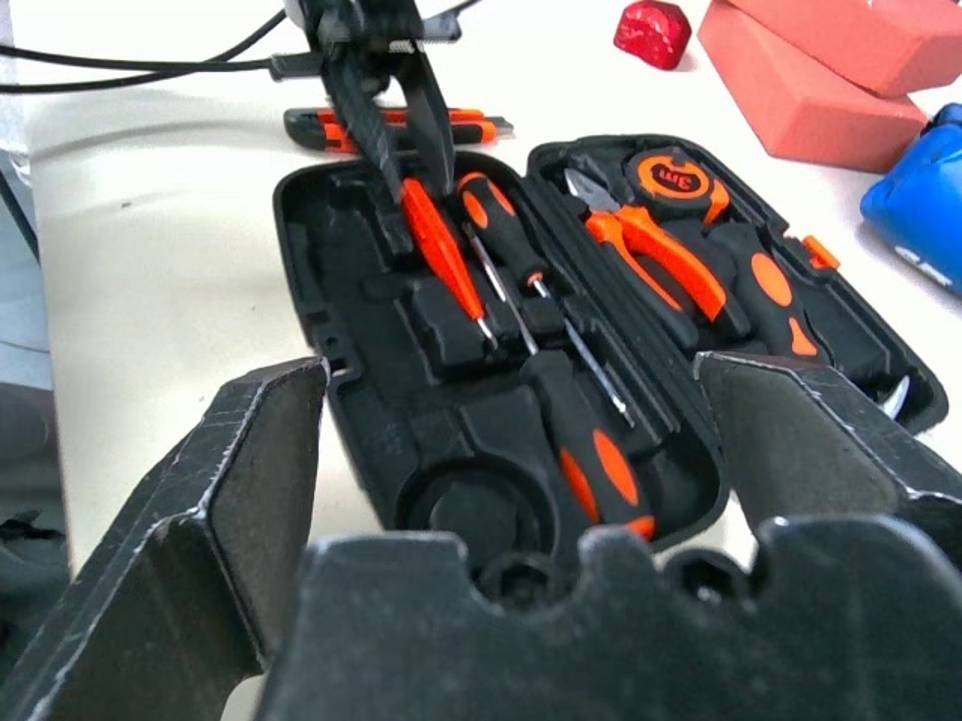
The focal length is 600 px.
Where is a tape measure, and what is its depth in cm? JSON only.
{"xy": [677, 188], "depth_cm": 35.5}
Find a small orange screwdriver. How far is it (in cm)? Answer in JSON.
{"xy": [436, 241], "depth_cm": 29.8}
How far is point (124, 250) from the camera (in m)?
0.289
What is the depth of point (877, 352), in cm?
30.9
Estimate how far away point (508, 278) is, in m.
0.299
